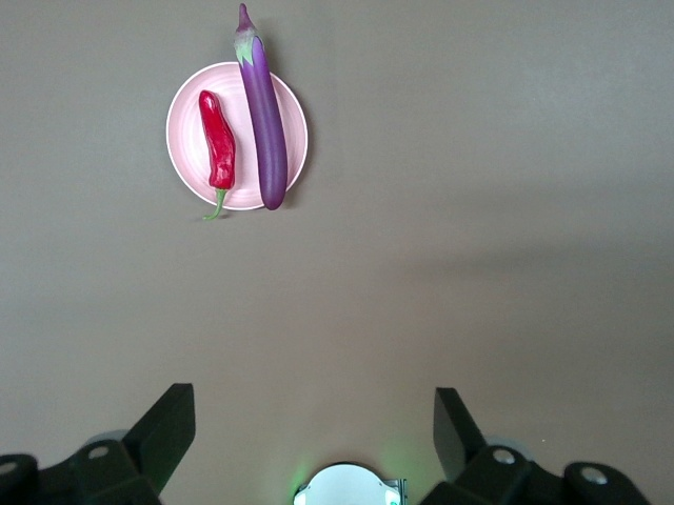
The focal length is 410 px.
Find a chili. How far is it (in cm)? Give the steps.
Pixel: (219, 142)
Endpoints: (215, 94), (220, 212)
Size in pixels = √((220 - 215)² + (212 - 94)²) = 118 px
Physical size ≈ 15.8 cm
Distance from the camera = focal length × physical size / size in pixels = 410 × 15.8 / 118 = 54.9 cm
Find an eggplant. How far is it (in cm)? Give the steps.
Pixel: (263, 116)
Endpoints: (248, 108), (277, 103)
Size in pixels = √((277 - 248)² + (108 - 103)²) = 29 px
Physical size ≈ 3.8 cm
Distance from the camera = focal length × physical size / size in pixels = 410 × 3.8 / 29 = 53.7 cm
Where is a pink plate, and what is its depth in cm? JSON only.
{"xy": [190, 158], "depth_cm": 58.6}
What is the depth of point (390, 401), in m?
0.678
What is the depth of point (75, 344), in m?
0.677
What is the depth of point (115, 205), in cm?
61.7
